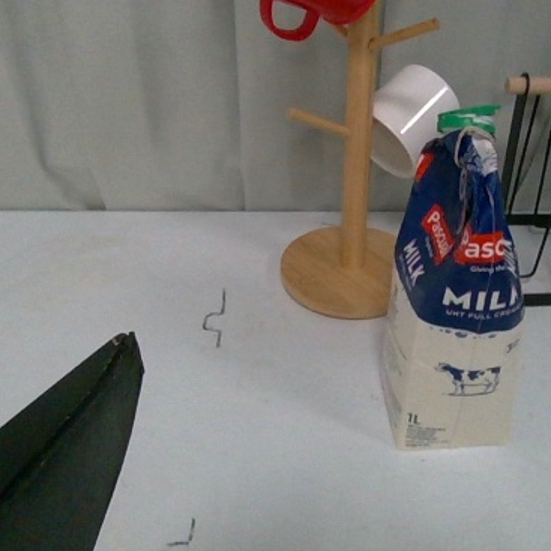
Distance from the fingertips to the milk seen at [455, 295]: 0.222 metres.
